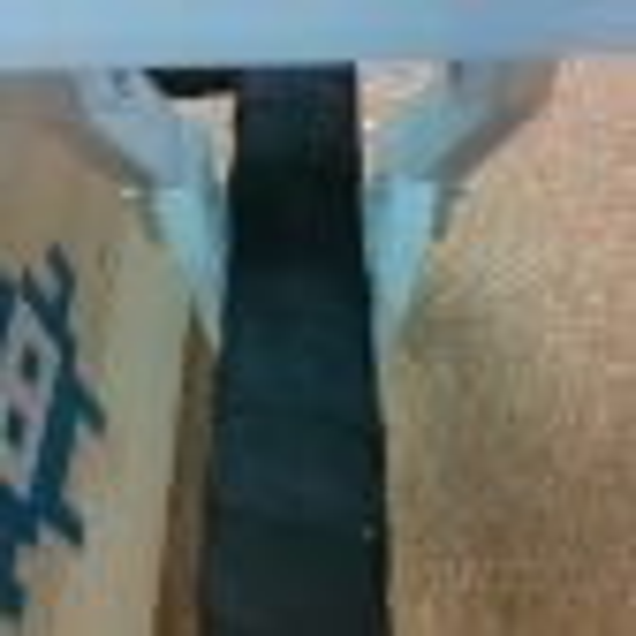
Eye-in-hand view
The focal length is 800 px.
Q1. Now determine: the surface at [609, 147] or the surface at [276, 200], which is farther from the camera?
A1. That's the surface at [609, 147].

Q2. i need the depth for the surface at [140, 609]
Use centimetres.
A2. Estimated at 24.9cm.

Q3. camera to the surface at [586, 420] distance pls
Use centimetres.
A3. 29.4cm from the camera.

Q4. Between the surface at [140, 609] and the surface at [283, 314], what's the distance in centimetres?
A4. Roughly 15.4cm.

